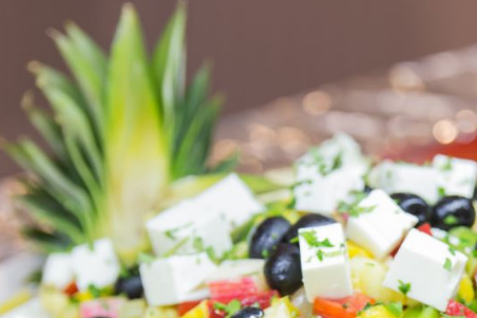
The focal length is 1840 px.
the feta cheese cube near (203, 220) real-world length: 5.1 cm
the pineapple crown leaves near (112, 133) long side: 13.5 cm
the pineapple crown leaves near (112, 133) z-depth: 87.3 cm
the pineapple crown leaves near (112, 133) grip opening: 9.5 cm
the pineapple crown leaves near (112, 133) ↔ the feta cheese cube near (203, 220) distance: 9.1 cm
the feta cheese cube near (203, 220) est. width: 2.8 cm
range to the feta cheese cube near (203, 220): 81.3 cm
